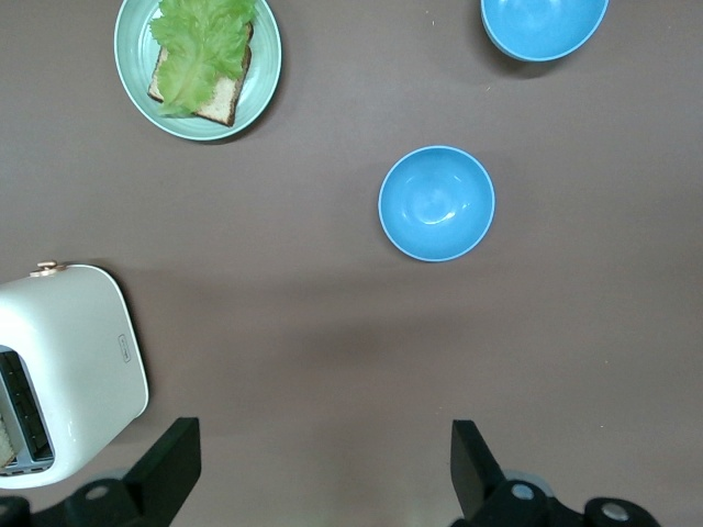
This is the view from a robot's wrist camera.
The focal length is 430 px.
Does a forward translation of 0.8 metres carry the gripper's fingertips past the point level with the blue bowl at column 437, row 197?
yes
Reply with right or left: which side of the white toaster is the blue bowl at column 437, row 197 on in the image?
right
If the gripper moves 0.1 metres forward, will its fingertips undershoot the white toaster?
yes
If the robot picked up the blue bowl at column 437, row 197 and carried it over to the white toaster, would it move up or down in the image?
down
